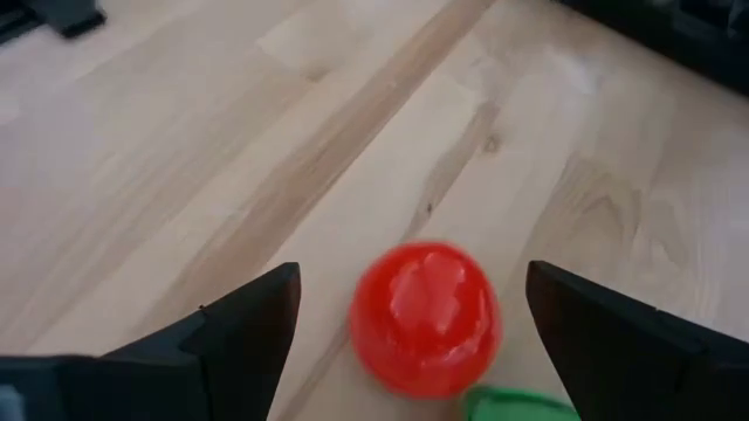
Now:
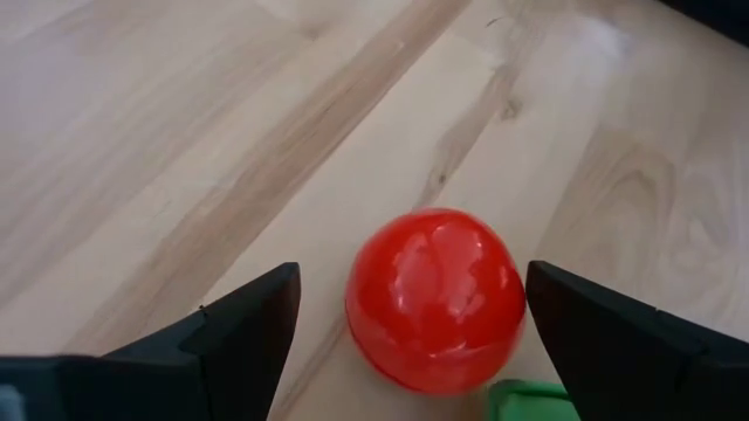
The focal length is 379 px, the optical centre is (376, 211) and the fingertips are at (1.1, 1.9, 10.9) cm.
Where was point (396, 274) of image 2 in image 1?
[392, 295]
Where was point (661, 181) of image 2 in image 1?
[627, 206]
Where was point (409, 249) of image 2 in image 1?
[403, 274]
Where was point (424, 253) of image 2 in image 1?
[416, 277]
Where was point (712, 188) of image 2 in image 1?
[673, 212]
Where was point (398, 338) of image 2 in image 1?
[393, 349]
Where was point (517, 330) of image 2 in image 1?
[494, 345]
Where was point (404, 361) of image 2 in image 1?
[398, 368]
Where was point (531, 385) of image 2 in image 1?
[501, 390]
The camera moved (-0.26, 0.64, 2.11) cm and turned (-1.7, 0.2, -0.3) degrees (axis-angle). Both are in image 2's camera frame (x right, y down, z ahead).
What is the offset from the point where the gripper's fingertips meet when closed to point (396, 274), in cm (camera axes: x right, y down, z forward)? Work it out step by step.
In image 1: (392, 295)
Lens distortion: small
Corrected for the turn = (392, 295) rotated by (1.7, -0.2, 0.3) degrees = (390, 283)
Shift in y = 283 - 274 = 9 px, too small to triangulate
Depth by eye ~ 9.8 cm
Right of the camera = (x - centre x) * depth / focal length = (396 - 376) * 9.8 / 379 = 0.5 cm
Down from the camera = (y - centre y) * depth / focal length = (274 - 211) * 9.8 / 379 = 1.6 cm
Offset = (right, down, depth) - fingertips = (0.5, 1.6, 9.8) - (1.1, 1.9, 10.9) = (-0.6, -0.3, -1.1) cm
Would the fingertips close on that exact spot? yes
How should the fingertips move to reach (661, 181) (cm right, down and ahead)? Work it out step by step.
In image 1: (627, 206)
Lens distortion: small
Corrected for the turn = (627, 206) rotated by (1.7, -0.2, 0.3) degrees = (625, 196)
Shift in x = 625 - 661 = -36 px
Pixels from centre = 625 - 376 = 249 px
Depth = (focal length * move right - pixels from centre * move ahead) / shift = (379 * (-0.26) - 249 * 2.11) / (-36) = (-98.54 - 525.39) / (-36) = -623.93 / (-36) = 17.3 cm
Right of the camera ~ 13.2 cm
Down from the camera ~ -1.4 cm
Offset = (right, down, depth) - fingertips = (13.2, -1.4, 17.3) - (1.1, 1.9, 10.9) = (12.1, -3.3, 6.4) cm
Would the fingertips close on that exact spot? no
